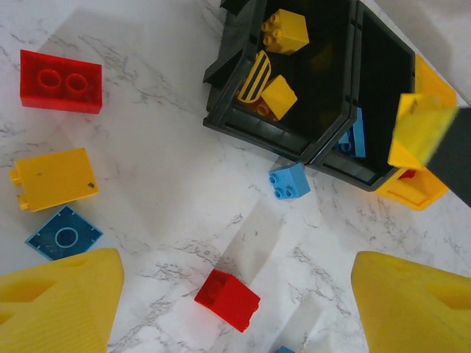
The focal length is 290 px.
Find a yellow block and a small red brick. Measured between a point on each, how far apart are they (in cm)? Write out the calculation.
Yellow block: at (53, 179), depth ~ 17.6 cm
Small red brick: at (227, 300), depth ~ 23.0 cm
Gap in the image plane ~ 14.4 cm
Depth gap = 23.0 - 17.6 = 5.4 cm
Distance = sqrt(gap in the image plane**2 + depth gap**2) = sqrt(14.4**2 + 5.4**2) = 15.4 cm
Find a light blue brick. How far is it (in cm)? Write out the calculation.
Location: (289, 181)
Opposite edges: (273, 187), (306, 177)
Size in the image = sqrt((306 - 273)**2 + (187 - 177)**2) = 34 px
True size ~ 3.6 cm
Depth = focal length * true size / size in the image = 290 * 3.6 / 34 = 30.7 cm
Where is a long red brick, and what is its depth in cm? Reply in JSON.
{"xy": [61, 81], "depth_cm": 19.5}
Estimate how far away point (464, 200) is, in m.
0.158
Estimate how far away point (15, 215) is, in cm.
18.8
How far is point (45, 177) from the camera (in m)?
0.174
